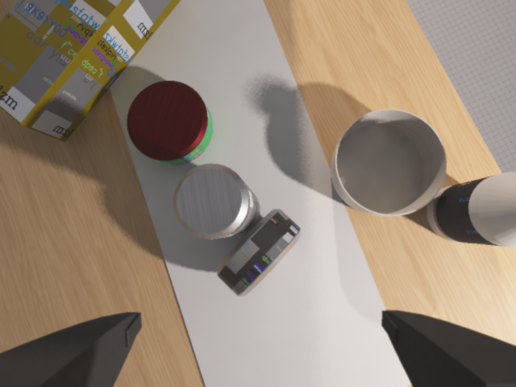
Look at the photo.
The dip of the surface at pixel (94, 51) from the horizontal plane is 90 deg.
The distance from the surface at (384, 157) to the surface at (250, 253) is 7.2 in.
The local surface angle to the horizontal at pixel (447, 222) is 90 deg.
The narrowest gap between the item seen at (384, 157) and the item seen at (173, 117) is 5.1 in.
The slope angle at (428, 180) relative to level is 86 deg.
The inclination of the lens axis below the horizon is 83 deg.
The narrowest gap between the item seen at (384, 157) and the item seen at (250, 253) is 2.1 in.
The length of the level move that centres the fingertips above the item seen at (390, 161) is 5.9 in.
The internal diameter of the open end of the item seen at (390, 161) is 3.9 in.
